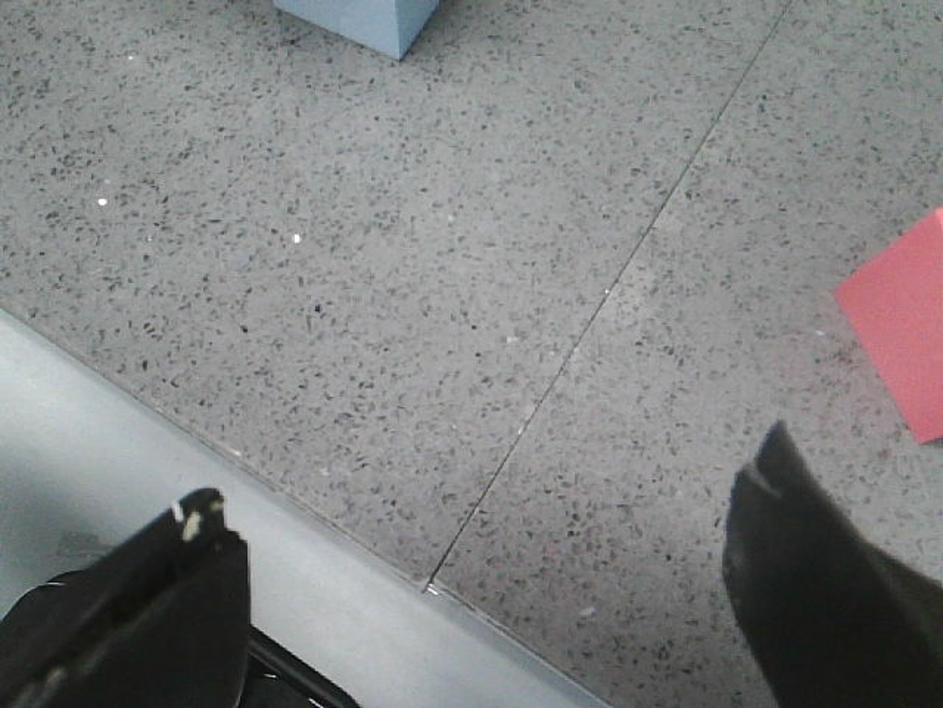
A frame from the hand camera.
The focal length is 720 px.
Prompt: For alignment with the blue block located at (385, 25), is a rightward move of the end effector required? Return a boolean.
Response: false

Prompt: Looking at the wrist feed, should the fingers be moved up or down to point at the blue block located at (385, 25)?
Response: up

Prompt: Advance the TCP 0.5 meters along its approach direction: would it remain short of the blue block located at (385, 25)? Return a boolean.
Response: false

